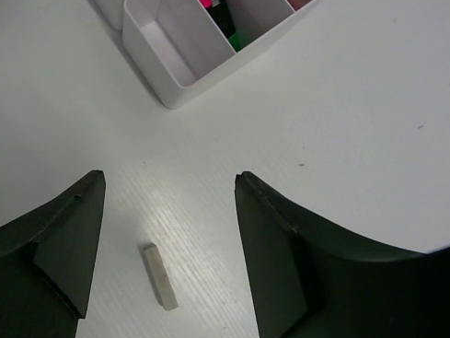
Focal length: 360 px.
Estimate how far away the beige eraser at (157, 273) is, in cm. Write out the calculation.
True size ≈ 5.8 cm
Endpoints: (147, 246), (171, 309)
Size in the image = √((171 − 147)² + (309 − 246)²) = 67 px
Depth = focal length × true size ÷ size in the image = 360 × 5.8 ÷ 67 = 31.2 cm
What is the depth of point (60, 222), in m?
0.093
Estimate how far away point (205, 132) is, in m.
0.364
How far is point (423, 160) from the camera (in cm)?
40.4
